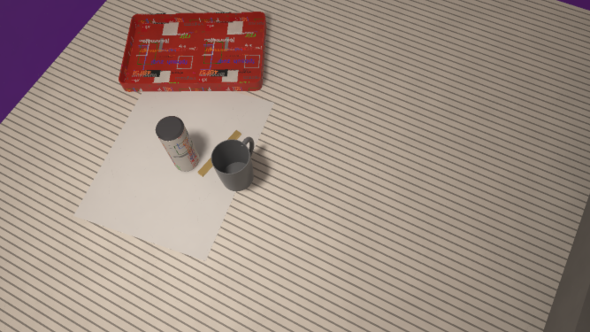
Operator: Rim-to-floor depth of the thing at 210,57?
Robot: About 0.027 meters.
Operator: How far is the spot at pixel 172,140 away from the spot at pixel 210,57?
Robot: About 0.316 meters.
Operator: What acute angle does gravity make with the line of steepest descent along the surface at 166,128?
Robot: About 90°.
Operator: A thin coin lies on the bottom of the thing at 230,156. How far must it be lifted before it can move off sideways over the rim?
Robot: About 0.084 meters.
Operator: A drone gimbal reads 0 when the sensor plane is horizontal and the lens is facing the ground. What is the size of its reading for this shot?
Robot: About 27°.
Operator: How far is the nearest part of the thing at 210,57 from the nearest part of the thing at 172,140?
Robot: About 0.145 meters.
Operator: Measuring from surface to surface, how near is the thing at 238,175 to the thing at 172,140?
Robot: About 0.051 meters.
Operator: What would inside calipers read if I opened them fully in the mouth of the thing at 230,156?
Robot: About 0.071 meters.
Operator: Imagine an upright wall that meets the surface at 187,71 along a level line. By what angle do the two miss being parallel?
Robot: About 90°.
